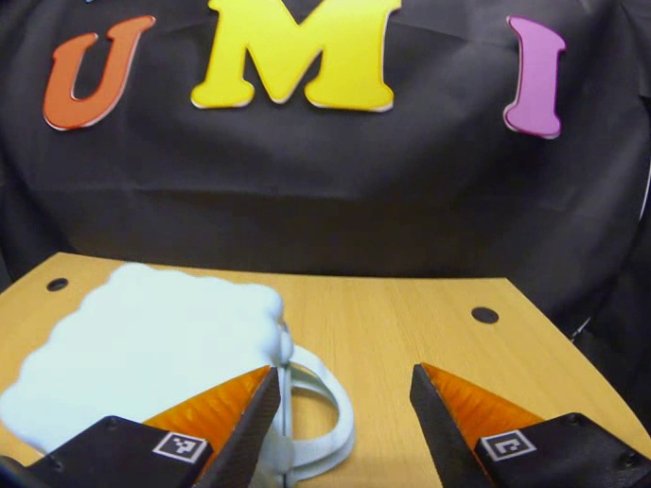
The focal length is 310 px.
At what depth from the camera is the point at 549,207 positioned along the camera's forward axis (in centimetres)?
52.0

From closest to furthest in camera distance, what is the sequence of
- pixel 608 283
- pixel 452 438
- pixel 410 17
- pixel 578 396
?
pixel 452 438
pixel 578 396
pixel 410 17
pixel 608 283

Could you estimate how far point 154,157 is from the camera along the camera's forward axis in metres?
0.454

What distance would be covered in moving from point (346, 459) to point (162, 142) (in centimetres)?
58.3

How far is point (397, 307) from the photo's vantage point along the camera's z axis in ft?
1.615

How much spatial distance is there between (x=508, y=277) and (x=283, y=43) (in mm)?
708

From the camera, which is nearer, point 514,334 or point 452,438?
point 452,438

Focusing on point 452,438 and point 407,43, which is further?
point 407,43

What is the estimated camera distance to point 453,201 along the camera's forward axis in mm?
516

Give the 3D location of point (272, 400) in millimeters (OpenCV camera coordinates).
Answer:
(-27, 85, 124)

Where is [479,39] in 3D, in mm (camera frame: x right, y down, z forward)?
(277, -443, 381)

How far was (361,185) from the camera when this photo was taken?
0.499 metres

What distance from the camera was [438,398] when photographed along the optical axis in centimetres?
10.2

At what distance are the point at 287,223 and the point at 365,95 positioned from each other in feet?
0.930

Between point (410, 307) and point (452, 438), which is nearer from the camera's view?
point (452, 438)

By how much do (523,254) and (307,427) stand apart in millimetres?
587

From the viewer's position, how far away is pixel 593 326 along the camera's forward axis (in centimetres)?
48.9

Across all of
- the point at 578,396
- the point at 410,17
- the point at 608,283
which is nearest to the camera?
the point at 578,396

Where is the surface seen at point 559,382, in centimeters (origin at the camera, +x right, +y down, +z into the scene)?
(34.3, 24.0, 29.9)

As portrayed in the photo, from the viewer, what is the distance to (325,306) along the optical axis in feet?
1.605

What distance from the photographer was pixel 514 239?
551 mm

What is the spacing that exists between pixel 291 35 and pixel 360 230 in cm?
41.4

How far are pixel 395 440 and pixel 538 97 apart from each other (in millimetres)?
698
